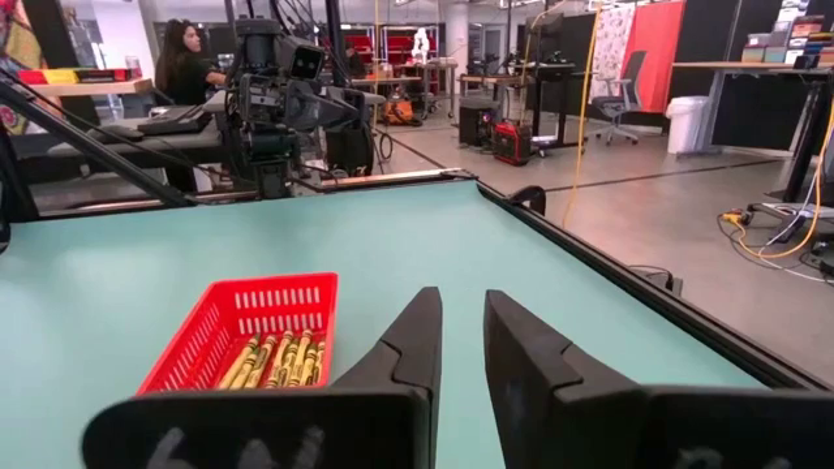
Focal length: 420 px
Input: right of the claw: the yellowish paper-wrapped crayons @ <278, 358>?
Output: No
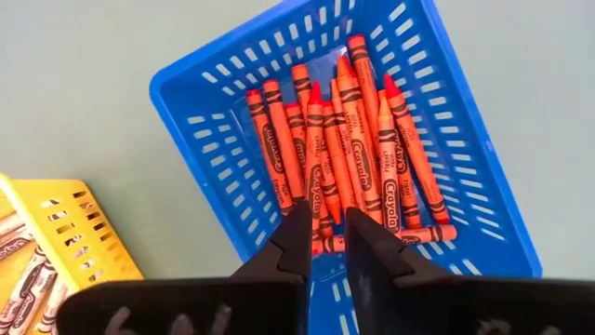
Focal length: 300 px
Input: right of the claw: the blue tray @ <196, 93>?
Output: No
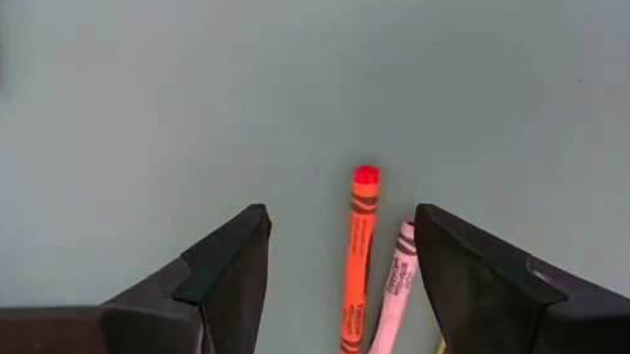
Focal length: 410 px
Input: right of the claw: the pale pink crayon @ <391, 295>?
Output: Yes
